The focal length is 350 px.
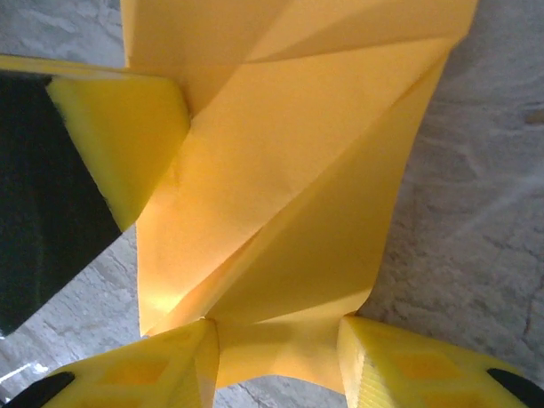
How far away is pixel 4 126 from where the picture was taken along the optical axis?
6.1 centimetres

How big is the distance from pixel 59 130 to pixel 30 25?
0.316 feet

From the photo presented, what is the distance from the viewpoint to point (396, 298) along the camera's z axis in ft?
0.277

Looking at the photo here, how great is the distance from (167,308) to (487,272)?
0.101m

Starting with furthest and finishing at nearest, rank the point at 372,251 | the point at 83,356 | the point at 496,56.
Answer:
the point at 83,356 → the point at 372,251 → the point at 496,56

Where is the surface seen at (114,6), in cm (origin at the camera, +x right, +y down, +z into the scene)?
(-4.9, -6.1, 10.8)

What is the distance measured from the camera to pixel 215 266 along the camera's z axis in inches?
4.33

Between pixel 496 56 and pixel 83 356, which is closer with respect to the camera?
pixel 496 56

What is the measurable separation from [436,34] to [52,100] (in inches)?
2.92

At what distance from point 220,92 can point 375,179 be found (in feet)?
0.156

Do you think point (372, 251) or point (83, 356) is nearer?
point (372, 251)

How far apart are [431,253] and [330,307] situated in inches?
1.18

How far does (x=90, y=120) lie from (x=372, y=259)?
70mm

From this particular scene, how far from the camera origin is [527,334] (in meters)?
0.072

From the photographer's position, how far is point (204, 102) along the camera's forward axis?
98 mm

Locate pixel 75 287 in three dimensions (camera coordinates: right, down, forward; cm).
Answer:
(-8.8, 3.7, 15.6)

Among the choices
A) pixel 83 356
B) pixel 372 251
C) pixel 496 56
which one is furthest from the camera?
pixel 83 356

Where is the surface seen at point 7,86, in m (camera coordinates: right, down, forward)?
(-0.045, -0.020, 0.059)

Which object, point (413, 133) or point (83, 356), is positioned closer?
point (413, 133)

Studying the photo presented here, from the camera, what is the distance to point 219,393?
0.408 feet

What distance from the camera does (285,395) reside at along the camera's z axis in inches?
4.30

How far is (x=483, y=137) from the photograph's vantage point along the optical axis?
0.224 feet

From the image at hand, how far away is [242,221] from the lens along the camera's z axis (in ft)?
0.331
